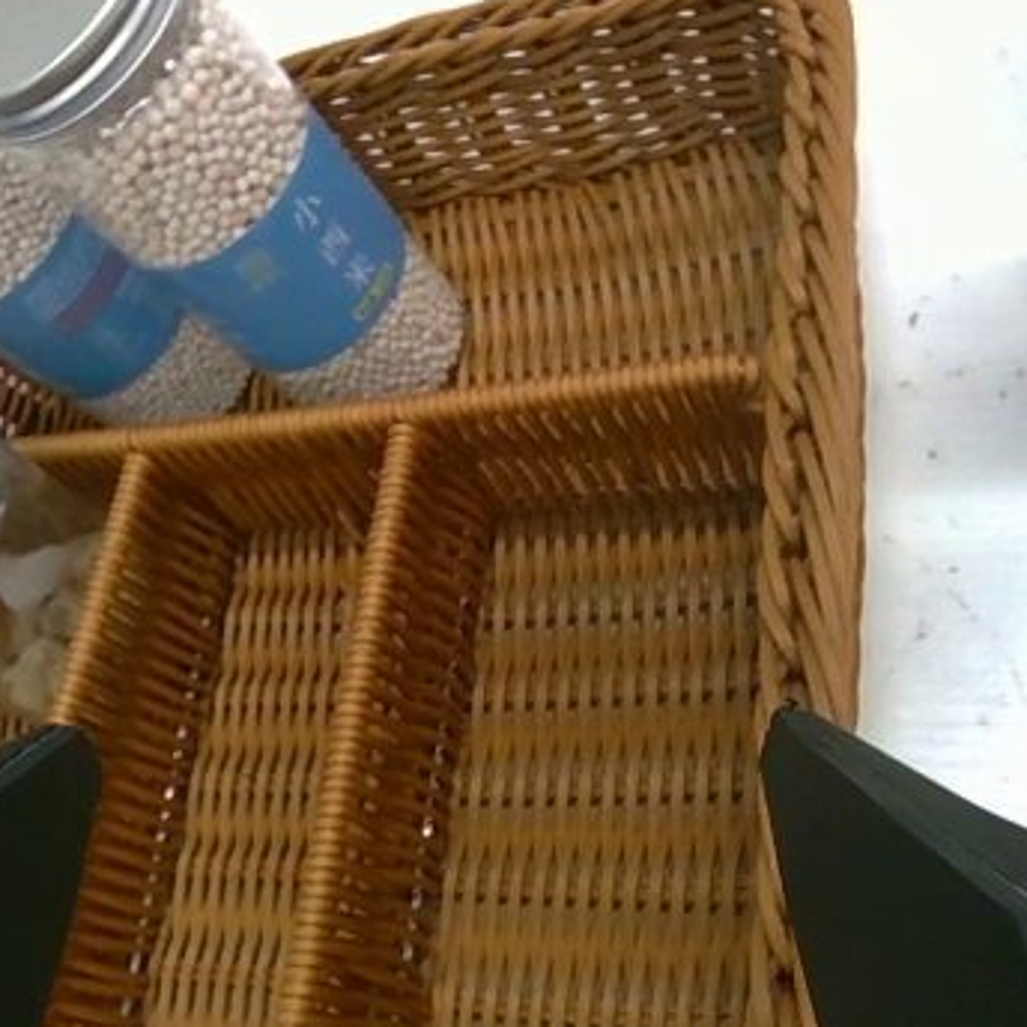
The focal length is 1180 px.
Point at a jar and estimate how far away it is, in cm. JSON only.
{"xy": [85, 43], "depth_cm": 22.6}
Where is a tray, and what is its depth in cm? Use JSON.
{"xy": [431, 1007], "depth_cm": 27.6}
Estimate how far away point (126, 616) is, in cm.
31.2
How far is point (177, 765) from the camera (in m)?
0.329
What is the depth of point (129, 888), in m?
0.311
